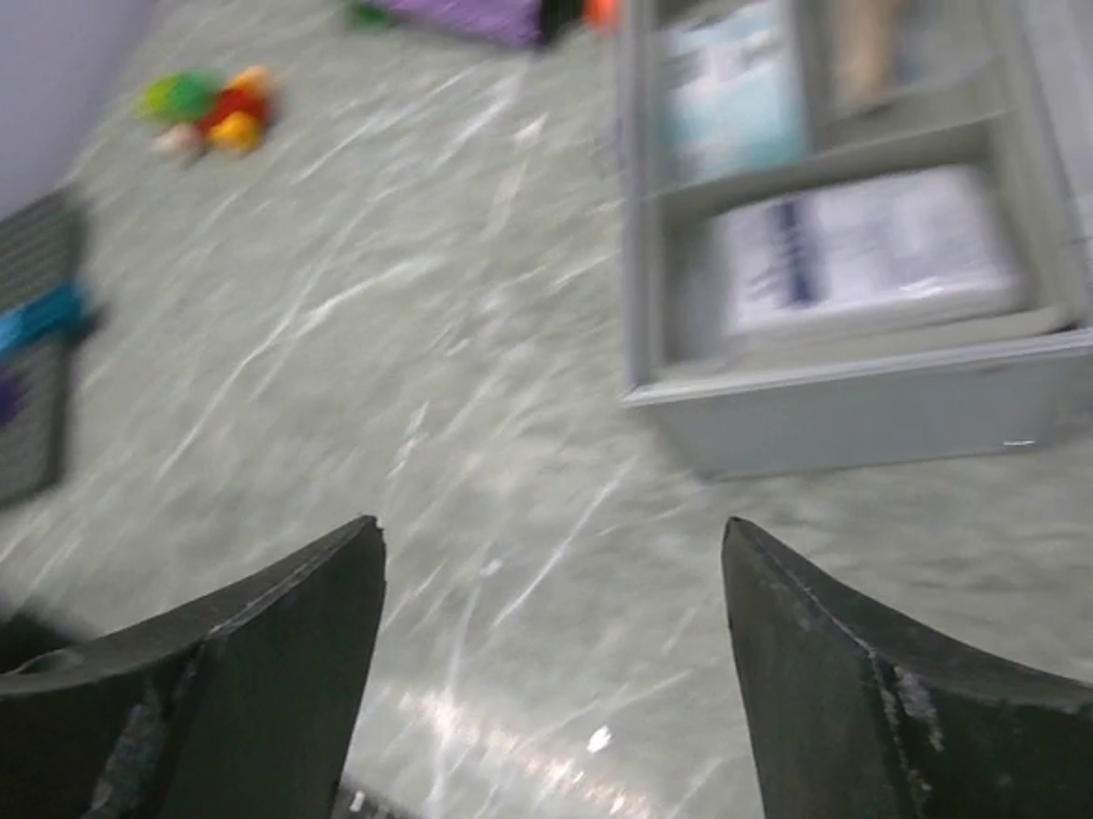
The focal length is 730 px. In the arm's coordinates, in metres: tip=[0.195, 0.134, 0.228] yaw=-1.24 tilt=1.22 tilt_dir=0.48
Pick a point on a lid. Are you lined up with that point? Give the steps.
Lid: at (1092, 45)
Spot straight below the gripper: (744, 622)
Offset right in the image ≈ 0.147 m
Offset up in the image ≈ 0.173 m
Image right, in the arm's axes = (cos(yaw), sin(yaw)) = (cos(-1.24), sin(-1.24)) = (0.325, -0.946)
Image up, in the arm's axes = (-sin(yaw), cos(yaw)) = (0.946, 0.325)
Move = offset right × image right + offset up × image up = 0.147 × (0.325, -0.946) + 0.173 × (0.946, 0.325) = (0.211, -0.083) m
New position = tip + move = (0.195, 0.134) + (0.211, -0.083) = (0.406, 0.051) m
Distance to move = √(0.211² + (-0.083)²) = 0.227 m
Lined up (within 0.02 m)? 0.227 ≥ 0.02, so no
